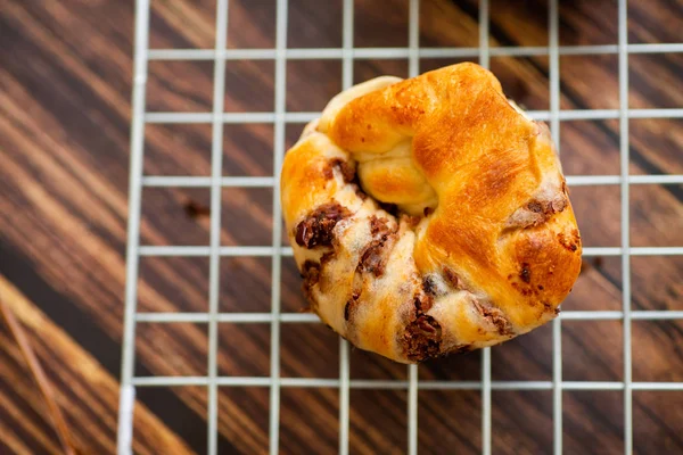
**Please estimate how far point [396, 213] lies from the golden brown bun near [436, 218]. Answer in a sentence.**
The distance separating point [396, 213] and the golden brown bun near [436, 218] is roughly 0.8in.

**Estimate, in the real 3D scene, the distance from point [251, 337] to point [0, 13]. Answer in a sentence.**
The vector from point [251, 337] to point [0, 13] has a length of 5.9in.

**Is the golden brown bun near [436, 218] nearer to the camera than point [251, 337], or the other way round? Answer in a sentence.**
Looking at point [251, 337] and the golden brown bun near [436, 218], the camera sits closer to the golden brown bun near [436, 218].

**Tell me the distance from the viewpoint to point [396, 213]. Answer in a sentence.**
Relative to the camera, point [396, 213] sits at a depth of 11.9in.

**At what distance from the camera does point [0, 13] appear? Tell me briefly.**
The z-distance from the camera to point [0, 13] is 13.6in.

